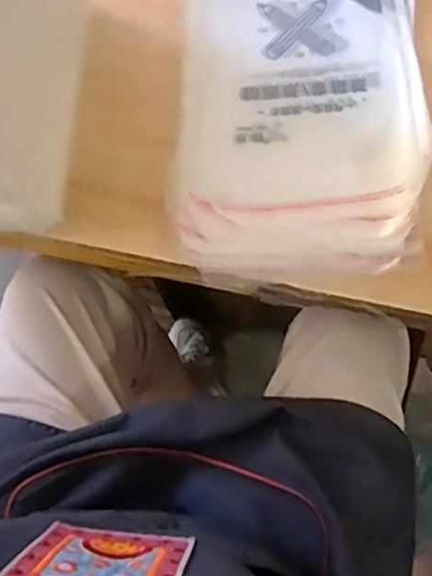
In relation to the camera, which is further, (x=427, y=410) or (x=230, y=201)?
(x=427, y=410)

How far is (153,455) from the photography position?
23.07 inches

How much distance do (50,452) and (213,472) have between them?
14.3cm

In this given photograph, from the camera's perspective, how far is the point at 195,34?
635 mm

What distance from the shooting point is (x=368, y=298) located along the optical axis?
55.2 centimetres

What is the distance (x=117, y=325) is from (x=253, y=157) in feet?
0.940

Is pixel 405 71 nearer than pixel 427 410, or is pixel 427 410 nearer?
pixel 405 71

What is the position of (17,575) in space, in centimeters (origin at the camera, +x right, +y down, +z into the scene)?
(-9.1, 13.2, 31.1)

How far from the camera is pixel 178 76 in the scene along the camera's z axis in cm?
62.0

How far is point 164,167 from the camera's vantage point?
1.937ft

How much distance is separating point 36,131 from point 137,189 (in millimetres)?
105

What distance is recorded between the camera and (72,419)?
610 mm

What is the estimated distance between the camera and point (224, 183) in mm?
584

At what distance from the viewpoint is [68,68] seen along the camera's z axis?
1.913 feet

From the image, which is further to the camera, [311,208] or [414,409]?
[414,409]

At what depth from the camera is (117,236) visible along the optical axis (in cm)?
57.6

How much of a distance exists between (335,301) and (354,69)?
0.786 feet

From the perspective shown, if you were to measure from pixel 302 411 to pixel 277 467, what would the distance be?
0.054 m

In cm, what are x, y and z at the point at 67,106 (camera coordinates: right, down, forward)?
(-13.4, -16.6, 58.0)

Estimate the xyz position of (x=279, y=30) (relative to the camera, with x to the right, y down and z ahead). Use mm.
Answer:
(66, -268, 640)

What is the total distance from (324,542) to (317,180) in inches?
12.49
